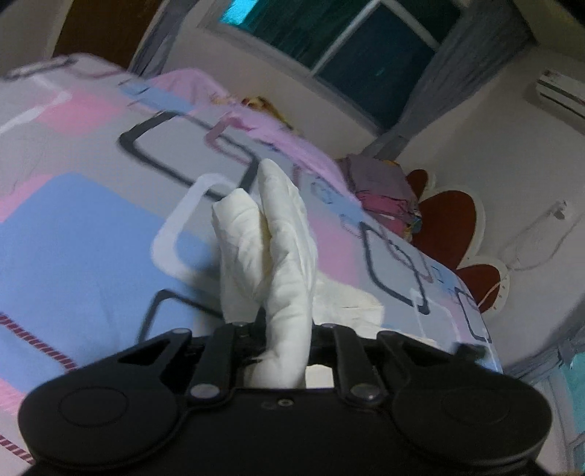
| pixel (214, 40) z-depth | 1383 millimeters |
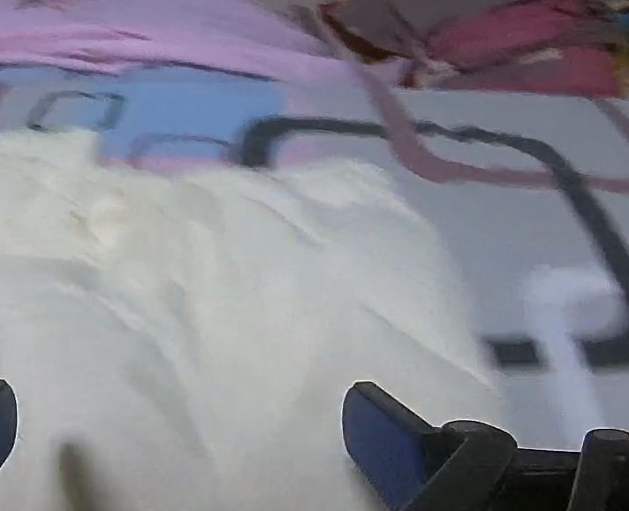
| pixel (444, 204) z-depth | 408 millimeters |
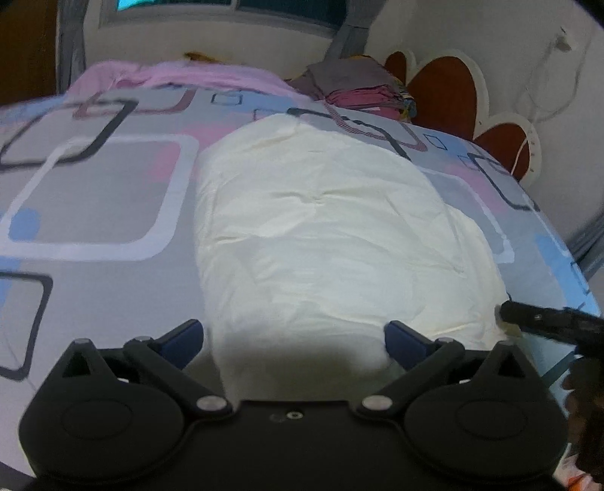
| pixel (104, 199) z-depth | 265 millimeters |
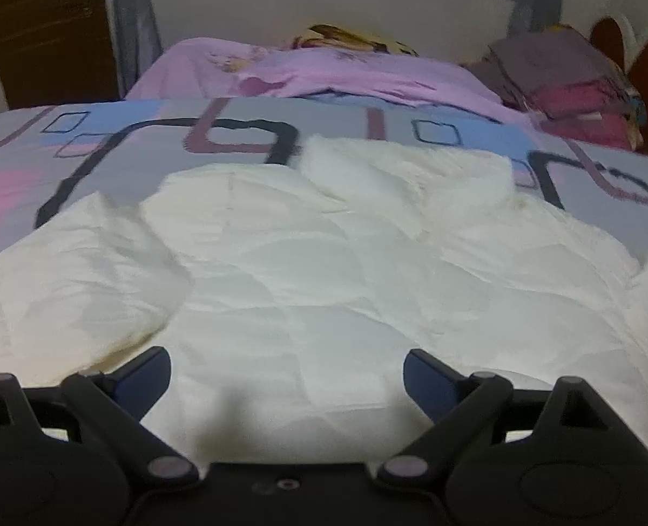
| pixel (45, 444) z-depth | 56 millimeters |
